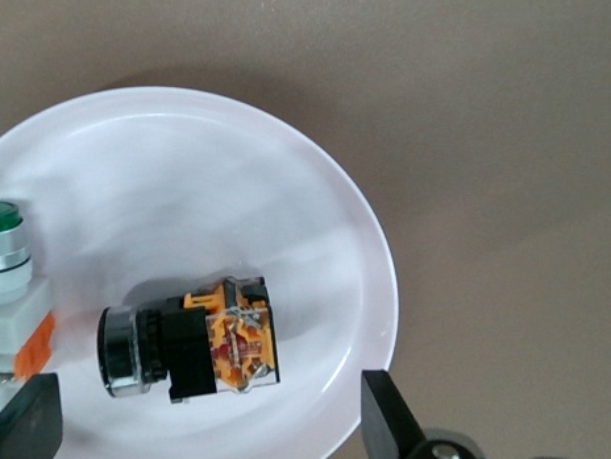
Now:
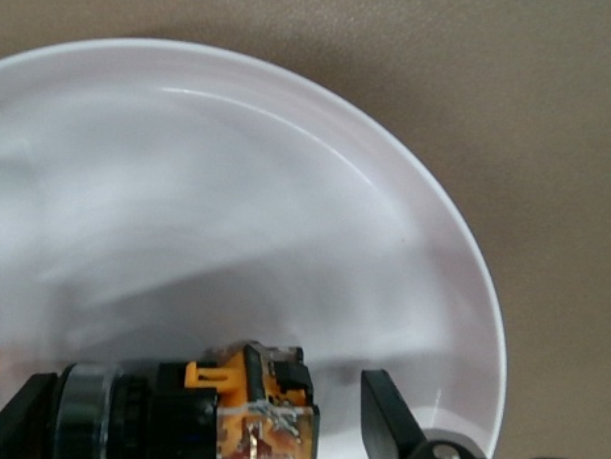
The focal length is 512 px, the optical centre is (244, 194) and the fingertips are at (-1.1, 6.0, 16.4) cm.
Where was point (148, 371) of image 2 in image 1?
[159, 304]
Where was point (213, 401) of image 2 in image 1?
[203, 314]
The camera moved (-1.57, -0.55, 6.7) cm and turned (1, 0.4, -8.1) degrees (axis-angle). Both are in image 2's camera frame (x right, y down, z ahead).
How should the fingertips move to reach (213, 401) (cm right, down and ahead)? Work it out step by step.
Match in image 1: (203, 314)
Lens distortion: small
With the camera's turn undone = (203, 314) rotated by (-1, -0.4, 8.1) degrees = (182, 316)
Parallax in y = 316 − 401 = -85 px
Pixels from centre = 316 − 194 = 122 px
Depth = (focal length × move down − pixels from centre × move ahead) ÷ parallax = (512 × (-0.55) − 122 × 6.7) ÷ (-85) = (-281.6 − 817.4) ÷ (-85) = -1099 ÷ (-85) = 12.9 cm
Right of the camera = (x − centre x) × depth ÷ focal length = (213 − 244) × 12.9 ÷ 512 = -0.8 cm
Down from the camera = (y − centre y) × depth ÷ focal length = (401 − 194) × 12.9 ÷ 512 = 5.2 cm
Offset = (right, down, depth) − fingertips = (-0.8, 5.2, 12.9) − (-1.1, 6.0, 16.4) = (0.3, -0.8, -3.5) cm
Between the fingers? maybe
